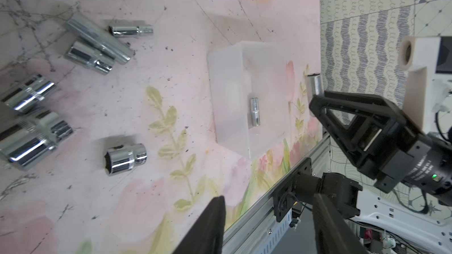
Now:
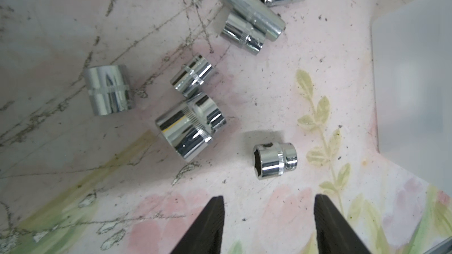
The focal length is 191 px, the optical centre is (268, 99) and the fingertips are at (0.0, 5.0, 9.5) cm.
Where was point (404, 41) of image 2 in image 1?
[224, 70]
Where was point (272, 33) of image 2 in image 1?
[121, 59]
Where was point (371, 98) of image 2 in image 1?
[210, 105]
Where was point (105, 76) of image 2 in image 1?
out of view
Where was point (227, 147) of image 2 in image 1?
[72, 155]
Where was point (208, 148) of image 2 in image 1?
[49, 159]
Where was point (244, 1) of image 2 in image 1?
[92, 32]
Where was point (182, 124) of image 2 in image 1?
[20, 137]
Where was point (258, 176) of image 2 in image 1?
[109, 174]
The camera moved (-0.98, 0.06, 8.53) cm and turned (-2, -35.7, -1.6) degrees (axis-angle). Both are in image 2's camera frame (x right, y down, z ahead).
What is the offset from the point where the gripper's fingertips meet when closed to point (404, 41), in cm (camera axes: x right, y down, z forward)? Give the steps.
Match in image 1: (224, 70)
Lens distortion: small
Without the rotation = (224, 70) rotated by (2, 35.7, 1.6) degrees = (349, 62)
Disparity in x = 349 − 404 = -55 px
Pixels from centre = 349 − 268 = 81 px
Depth = (focal length × move right − pixels from centre × move ahead) / disparity = (191 × (-0.98) − 81 × 8.53) / (-55) = (-187.18 − 690.93) / (-55) = -878.11 / (-55) = 16.0 cm
Right of the camera ≈ 11.4 cm
Down from the camera ≈ -4.6 cm
Offset = (right, down, depth) − fingertips = (11.4, -4.6, 16.0) − (0.0, 5.0, 9.5) = (11.4, -9.6, 6.5) cm
If I closed now, would that point be between the fingertips? no
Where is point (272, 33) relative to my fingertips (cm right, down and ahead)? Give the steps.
Match in image 1: (121, 59)
Lens distortion: small
Without the rotation = (121, 59) rotated by (2, 35.7, 1.6) degrees = (262, 59)
Disparity in y = 59 − 33 = 26 px
Pixels from centre = 59 − 99 = -40 px
Depth = (focal length × move down − pixels from centre × move ahead) / disparity = (191 × 0.06 − (-40) × 8.53) / 26 = (11.46 − (-341.2)) / 26 = 352.66 / 26 = 13.6 cm
Right of the camera ≈ 0.3 cm
Down from the camera ≈ -4.3 cm
Offset = (right, down, depth) − fingertips = (0.3, -4.3, 13.6) − (0.0, 5.0, 9.5) = (0.3, -9.3, 4.1) cm
If I closed now, would that point be between the fingertips? no
